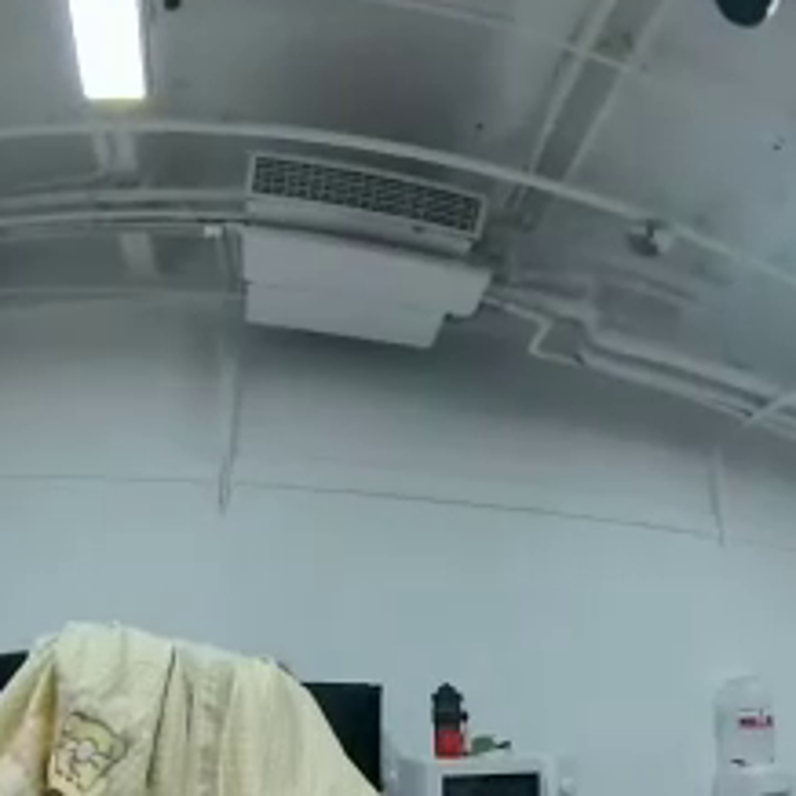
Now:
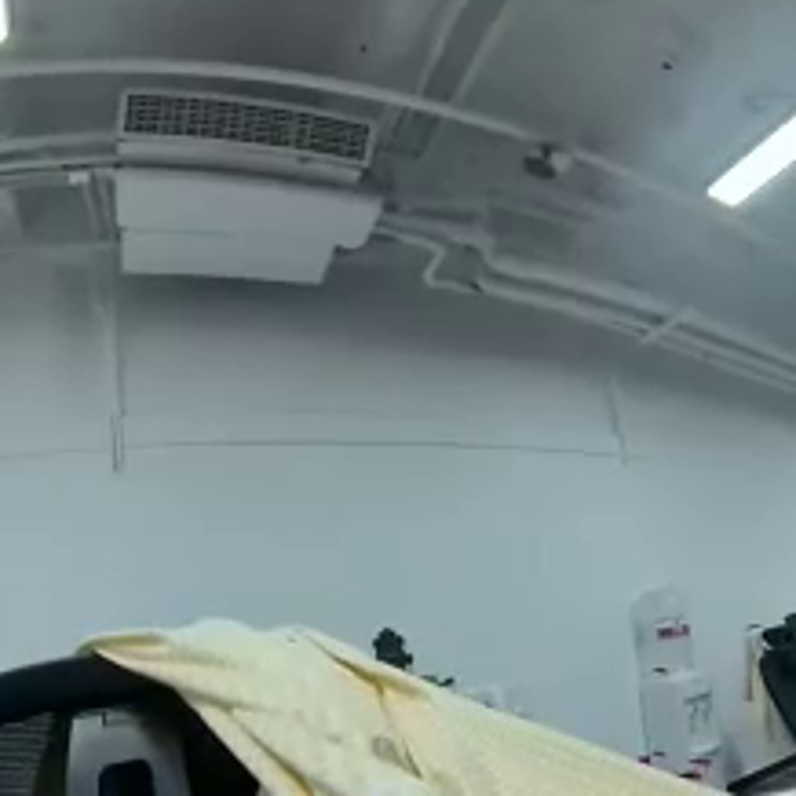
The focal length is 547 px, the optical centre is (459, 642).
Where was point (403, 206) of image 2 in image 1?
[512, 278]
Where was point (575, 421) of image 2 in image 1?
[672, 499]
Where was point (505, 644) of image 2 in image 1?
[577, 717]
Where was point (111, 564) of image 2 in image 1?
[204, 590]
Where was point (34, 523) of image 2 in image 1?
[139, 543]
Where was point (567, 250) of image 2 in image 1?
[672, 328]
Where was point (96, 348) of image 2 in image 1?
[217, 389]
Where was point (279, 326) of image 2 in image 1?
[388, 386]
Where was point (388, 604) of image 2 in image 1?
[462, 663]
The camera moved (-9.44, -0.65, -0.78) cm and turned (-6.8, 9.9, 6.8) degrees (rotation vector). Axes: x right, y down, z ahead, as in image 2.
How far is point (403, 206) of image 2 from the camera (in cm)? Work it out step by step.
Same point in image 1: (512, 278)
Lens distortion: too large to triangulate
Estimated depth ≈ 195.3 cm
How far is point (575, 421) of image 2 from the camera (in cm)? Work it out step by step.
Same point in image 1: (672, 499)
Lens distortion: too large to triangulate
Estimated depth ≈ 296.4 cm
